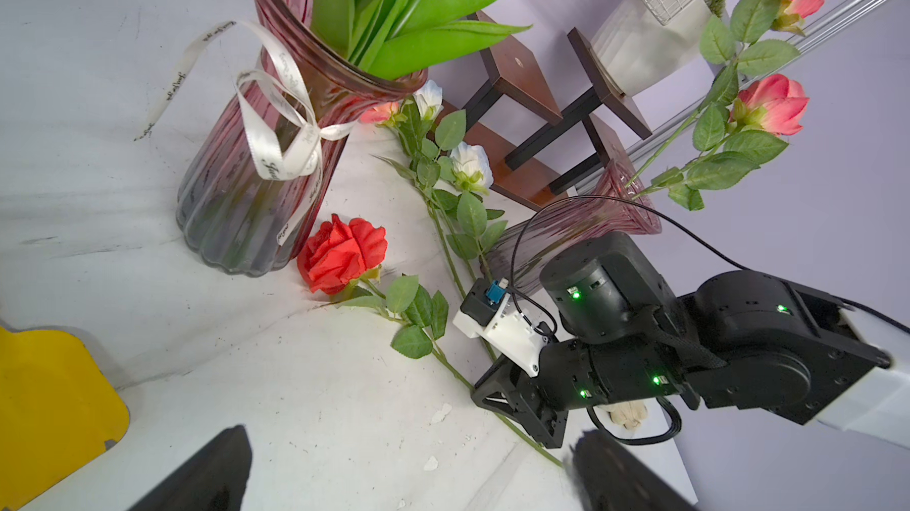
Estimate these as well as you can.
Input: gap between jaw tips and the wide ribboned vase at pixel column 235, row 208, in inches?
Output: Around 8.0 in, I'd say.
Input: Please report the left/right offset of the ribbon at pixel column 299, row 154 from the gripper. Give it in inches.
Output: Looks like 2.1 in left.
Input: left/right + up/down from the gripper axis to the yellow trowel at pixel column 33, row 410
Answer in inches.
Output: You'd move 8.4 in left and 2.7 in down.
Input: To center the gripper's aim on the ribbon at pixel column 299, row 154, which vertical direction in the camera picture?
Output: Move up in the image.
